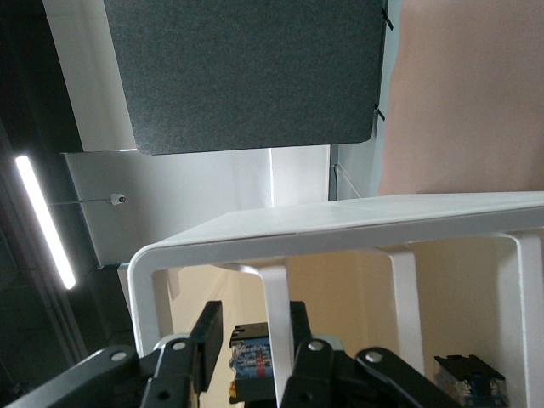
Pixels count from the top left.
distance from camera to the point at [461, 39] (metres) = 0.363
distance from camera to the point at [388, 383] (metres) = 0.096
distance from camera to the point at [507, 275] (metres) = 0.187
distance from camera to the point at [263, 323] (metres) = 0.222
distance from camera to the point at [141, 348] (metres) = 0.160
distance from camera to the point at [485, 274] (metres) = 0.208
